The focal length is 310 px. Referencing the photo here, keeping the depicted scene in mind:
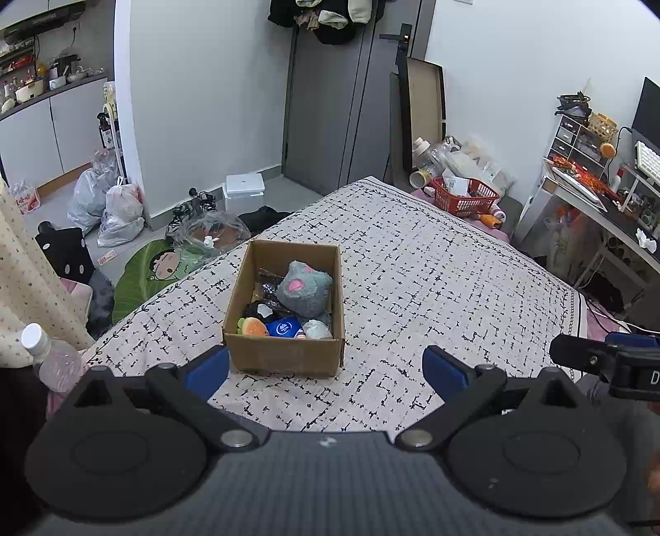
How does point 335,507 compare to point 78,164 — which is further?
point 78,164

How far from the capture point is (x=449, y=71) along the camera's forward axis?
38.79 inches

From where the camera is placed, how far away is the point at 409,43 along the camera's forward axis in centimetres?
100.0

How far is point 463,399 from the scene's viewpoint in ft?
0.241

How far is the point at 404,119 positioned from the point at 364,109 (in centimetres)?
52.8

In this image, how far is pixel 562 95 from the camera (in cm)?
71.3

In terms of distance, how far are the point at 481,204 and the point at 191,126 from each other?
1.267 meters

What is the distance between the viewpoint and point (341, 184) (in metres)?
1.655

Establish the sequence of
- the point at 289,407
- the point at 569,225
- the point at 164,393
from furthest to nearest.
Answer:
the point at 569,225 > the point at 289,407 > the point at 164,393

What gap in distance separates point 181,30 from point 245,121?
0.644 m

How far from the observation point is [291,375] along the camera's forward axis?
1.425 feet

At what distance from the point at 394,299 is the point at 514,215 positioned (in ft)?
2.463

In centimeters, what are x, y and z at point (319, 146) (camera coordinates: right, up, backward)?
(-4.0, 71.9, -161.5)

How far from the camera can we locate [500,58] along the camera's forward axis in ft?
2.678

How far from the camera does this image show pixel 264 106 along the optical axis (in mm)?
1486

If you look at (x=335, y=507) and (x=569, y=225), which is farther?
(x=569, y=225)

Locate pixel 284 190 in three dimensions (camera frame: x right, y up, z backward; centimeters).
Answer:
(-25.3, 49.7, -175.0)
